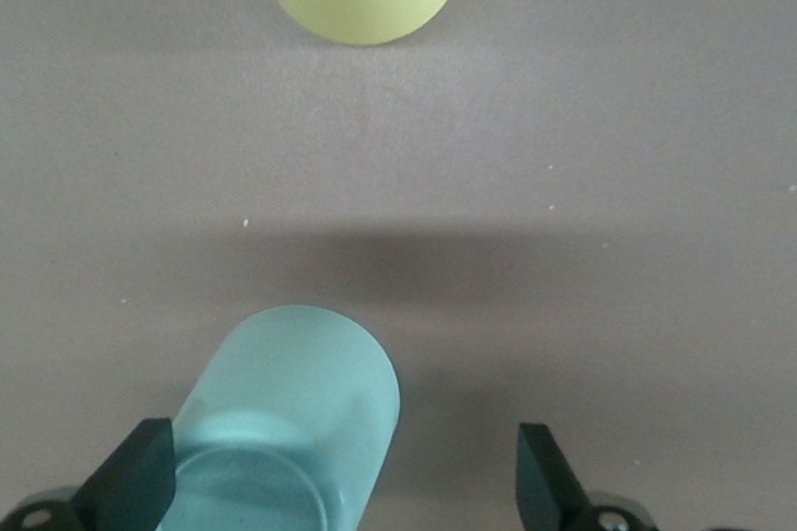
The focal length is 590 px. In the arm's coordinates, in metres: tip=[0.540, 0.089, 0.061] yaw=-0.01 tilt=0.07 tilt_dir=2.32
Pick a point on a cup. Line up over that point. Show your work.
Cup: at (290, 442)
Spot straight below the gripper: (351, 438)
Gap right in the picture ≈ -0.013 m
Gap up in the picture ≈ 0.007 m
Picture right, in the arm's axes = (cos(yaw), sin(yaw)) = (cos(-0.01), sin(-0.01)) = (1.000, -0.010)
Picture up, in the arm's axes = (-sin(yaw), cos(yaw)) = (0.010, 1.000)
Move = gap right × picture right + gap up × picture up = -0.013 × (1.000, -0.010) + 0.007 × (0.010, 1.000) = (-0.013, 0.007) m
Target = tip + move = (0.540, 0.089) + (-0.013, 0.007) = (0.527, 0.096) m
Length of the move = √((-0.013)² + 0.007²) = 0.015 m
Lined up before the move (within 0.02 m)? 0.015 < 0.02, so yes
